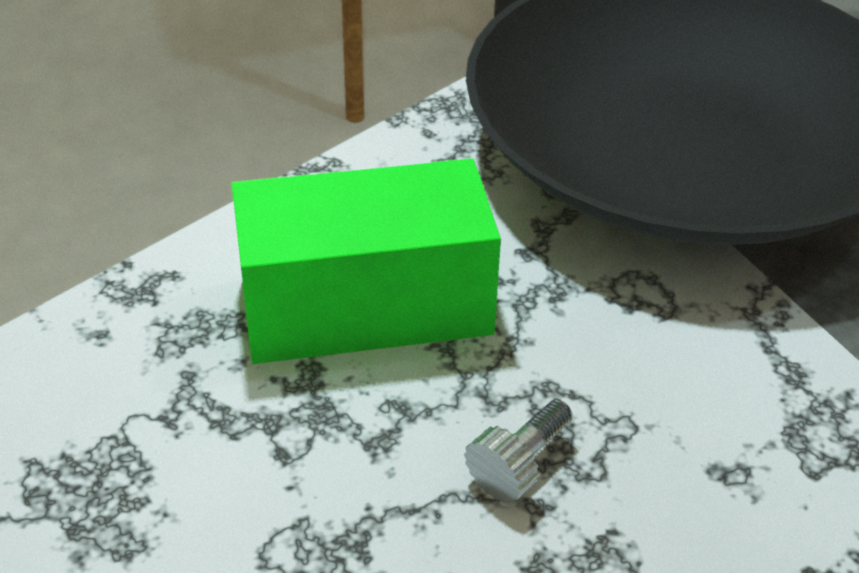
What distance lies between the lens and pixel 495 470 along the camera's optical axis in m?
0.325

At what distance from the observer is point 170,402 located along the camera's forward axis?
35.6 centimetres

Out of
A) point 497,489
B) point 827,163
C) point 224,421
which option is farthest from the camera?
point 827,163

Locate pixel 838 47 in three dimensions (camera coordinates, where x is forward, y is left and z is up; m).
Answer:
(0.455, -0.148, 0.086)

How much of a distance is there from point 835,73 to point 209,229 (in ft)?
0.754

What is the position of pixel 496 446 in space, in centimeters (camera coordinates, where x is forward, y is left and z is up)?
(32.2, -1.7, -4.1)

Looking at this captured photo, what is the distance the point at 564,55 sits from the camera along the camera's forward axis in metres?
0.466

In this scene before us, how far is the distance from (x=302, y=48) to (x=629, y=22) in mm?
1587

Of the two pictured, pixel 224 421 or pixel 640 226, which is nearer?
pixel 224 421

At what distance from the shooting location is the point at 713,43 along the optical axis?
475mm

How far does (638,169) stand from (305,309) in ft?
0.455

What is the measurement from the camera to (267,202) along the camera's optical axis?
36.1cm

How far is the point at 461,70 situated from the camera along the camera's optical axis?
1.976m

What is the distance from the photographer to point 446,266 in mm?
355

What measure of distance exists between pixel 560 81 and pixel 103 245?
50.84 inches

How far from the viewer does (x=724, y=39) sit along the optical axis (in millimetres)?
475

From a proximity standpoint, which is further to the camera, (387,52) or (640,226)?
(387,52)

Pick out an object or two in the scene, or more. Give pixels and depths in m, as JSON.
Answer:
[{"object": "bolt", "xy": [513, 454], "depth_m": 0.321}, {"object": "block", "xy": [366, 259], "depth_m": 0.347}]
